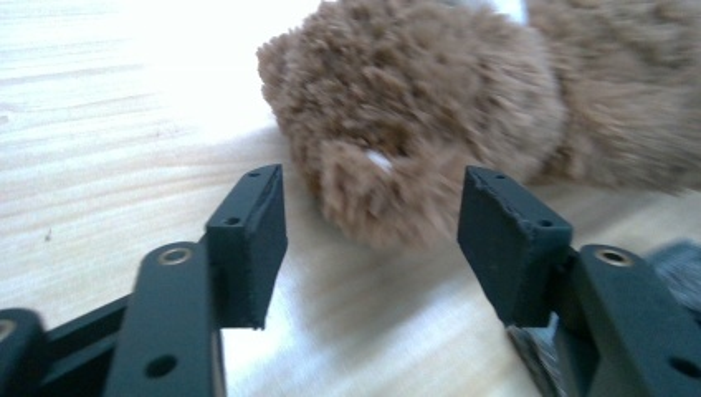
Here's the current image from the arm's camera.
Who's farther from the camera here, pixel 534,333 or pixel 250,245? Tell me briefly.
From the camera's viewpoint, the farther of pixel 534,333 and pixel 250,245 is pixel 534,333.
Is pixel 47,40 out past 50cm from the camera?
no
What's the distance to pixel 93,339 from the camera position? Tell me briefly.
From the lens, pixel 93,339 is about 6.4cm away.
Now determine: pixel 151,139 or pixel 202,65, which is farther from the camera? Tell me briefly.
Comparing how far pixel 151,139 and pixel 202,65 are from the camera, the farther is pixel 202,65.
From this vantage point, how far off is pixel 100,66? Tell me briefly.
Measured from the camera, pixel 100,66 is 24.4cm away.
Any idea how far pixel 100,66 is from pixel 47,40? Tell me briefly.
The Euclidean distance from pixel 100,66 to pixel 47,40 measures 4.7cm.
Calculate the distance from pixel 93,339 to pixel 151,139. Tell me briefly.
The vector from pixel 93,339 to pixel 151,139 has a length of 17.9cm.
